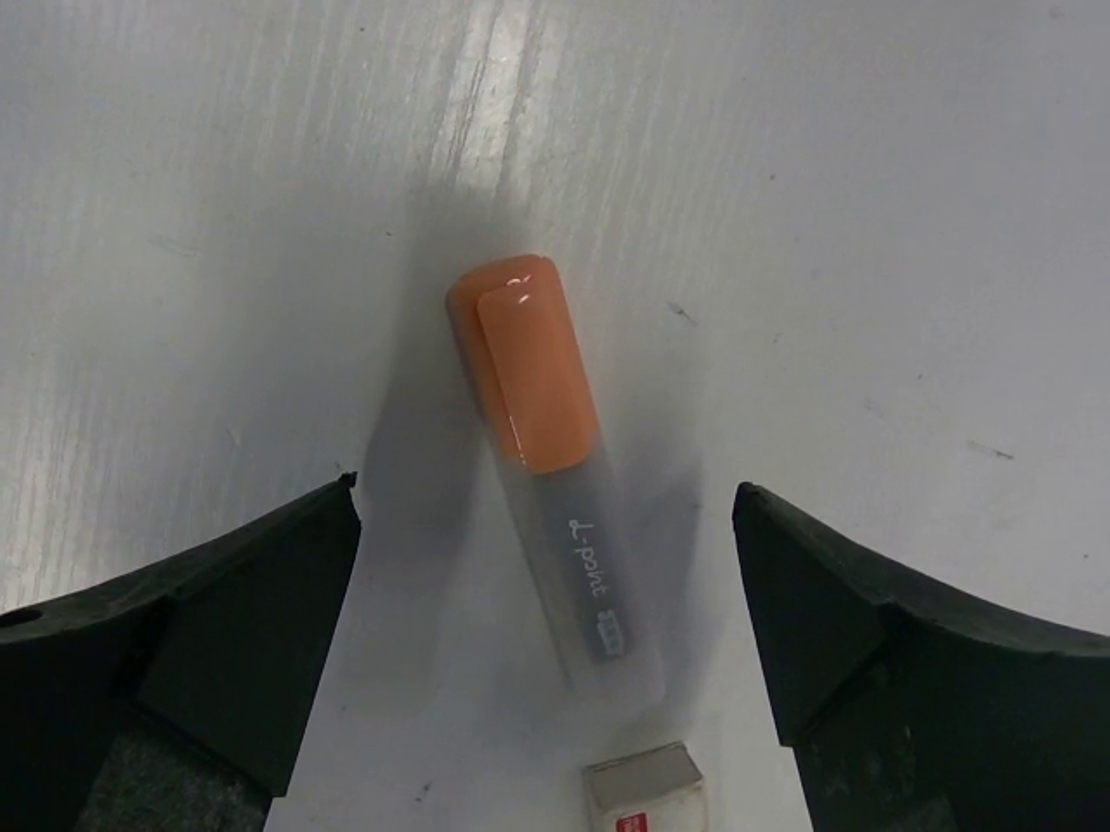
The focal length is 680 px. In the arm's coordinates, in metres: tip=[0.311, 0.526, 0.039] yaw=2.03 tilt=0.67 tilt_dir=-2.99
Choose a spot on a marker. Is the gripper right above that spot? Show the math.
Marker: pixel (552, 477)
Spot straight below the gripper: (541, 494)
Error right in the picture ≈ 0.003 m
Error up in the picture ≈ 0.004 m
Picture right, in the arm's axes = (cos(yaw), sin(yaw)) = (cos(2.03), sin(2.03)) = (-0.443, 0.896)
Picture up, in the arm's axes = (-sin(yaw), cos(yaw)) = (-0.896, -0.443)
Move = error right × picture right + error up × picture up = 0.003 × (-0.443, 0.896) + 0.004 × (-0.896, -0.443) = (-0.005, 0.001) m
Target = tip + move = (0.311, 0.526) + (-0.005, 0.001) = (0.306, 0.527) m
Length of the move = √((-0.005)² + 0.001²) = 0.005 m
Lined up (within 0.02 m)? 0.005 < 0.02, so yes
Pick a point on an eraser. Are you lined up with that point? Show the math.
Eraser: pixel (646, 786)
Spot straight below the gripper: (541, 494)
Error right in the picture ≈ 0.029 m
Error up in the picture ≈ -0.087 m
Picture right, in the arm's axes = (cos(yaw), sin(yaw)) = (cos(2.03), sin(2.03)) = (-0.443, 0.896)
Picture up, in the arm's axes = (-sin(yaw), cos(yaw)) = (-0.896, -0.443)
Move = error right × picture right + error up × picture up = 0.029 × (-0.443, 0.896) + (-0.087) × (-0.896, -0.443) = (0.065, 0.065) m
Target = tip + move = (0.311, 0.526) + (0.065, 0.065) = (0.376, 0.591) m
Length of the move = √(0.065² + 0.065²) = 0.092 m
Lined up (within 0.02 m)? 0.092 ≥ 0.02, so no
